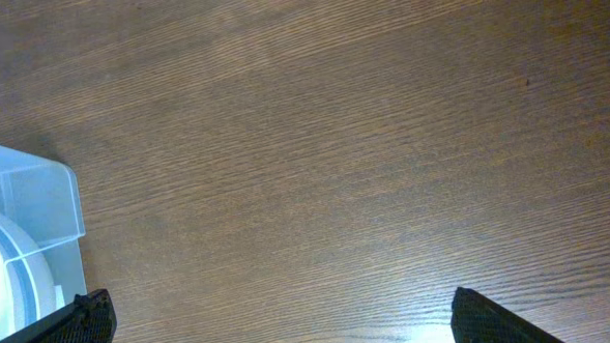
Along the approach direction, how far must the gripper still advance to reach the container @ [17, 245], in inches? Answer: Around 6.0 inches.
L/R offset to the container from the tips, in inches? Answer: 8.3 inches to the left.
